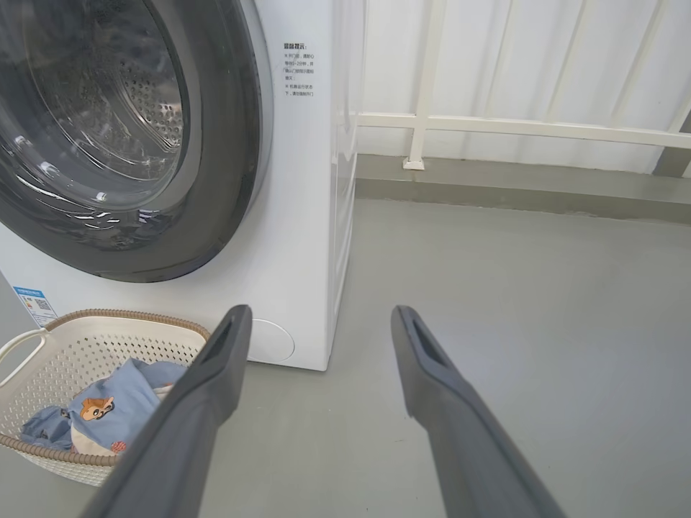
Relative to the camera, point x=663, y=50 sits at a depth of 98.4 cm.
Compared with point x=337, y=311, point x=454, y=39 is farther from the lens by 38.3 cm.
Of the pair point x=241, y=80 and point x=435, y=26, the one farther out is point x=435, y=26.
